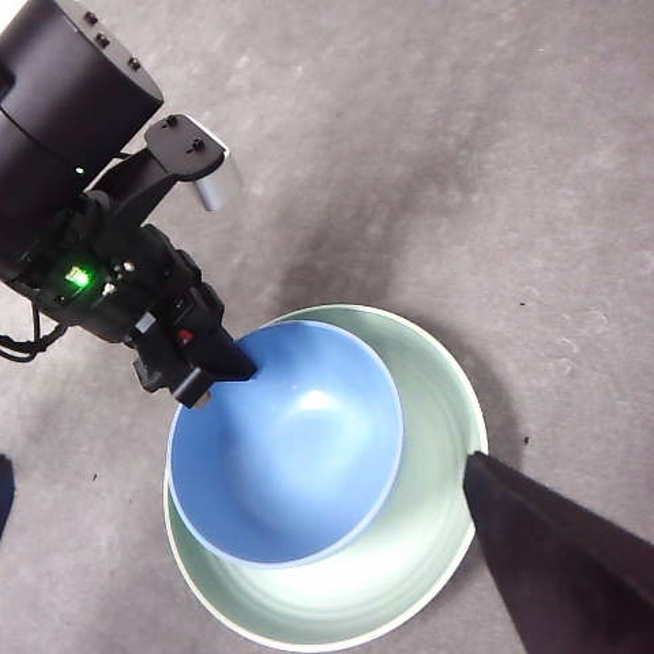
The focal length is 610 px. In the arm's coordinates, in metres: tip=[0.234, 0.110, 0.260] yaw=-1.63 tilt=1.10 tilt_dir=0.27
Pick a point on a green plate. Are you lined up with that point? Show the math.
Green plate: at (338, 602)
Spot straight below the gripper: (511, 649)
Error right in the image ~ -0.082 m
Error up in the image ~ 0.028 m
Image right, in the arm's axes = (cos(yaw), sin(yaw)) = (cos(-1.63), sin(-1.63)) = (-0.059, -0.998)
Image up, in the arm's axes = (-sin(yaw), cos(yaw)) = (0.998, -0.059)
Move = error right * image right + error up * image up = -0.082 * (-0.059, -0.998) + 0.028 * (0.998, -0.059) = (0.033, 0.080) m
Goal = tip + move = (0.234, 0.110) + (0.033, 0.080) = (0.267, 0.190) m
Distance to move = sqrt(0.033**2 + 0.080**2) = 0.087 m
Lined up (within 0.02 m)? 0.087 >= 0.02, so no
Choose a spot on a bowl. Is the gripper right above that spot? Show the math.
Bowl: at (284, 466)
Spot straight below the gripper: (511, 649)
Error right in the image ~ -0.101 m
Error up in the image ~ 0.103 m
Image right, in the arm's axes = (cos(yaw), sin(yaw)) = (cos(-1.63), sin(-1.63)) = (-0.059, -0.998)
Image up, in the arm's axes = (-sin(yaw), cos(yaw)) = (0.998, -0.059)
Move = error right * image right + error up * image up = -0.101 * (-0.059, -0.998) + 0.103 * (0.998, -0.059) = (0.109, 0.095) m
Goal = tip + move = (0.234, 0.110) + (0.109, 0.095) = (0.343, 0.205) m
Distance to move = sqrt(0.109**2 + 0.095**2) = 0.145 m
Lined up (within 0.02 m)? 0.145 >= 0.02, so no
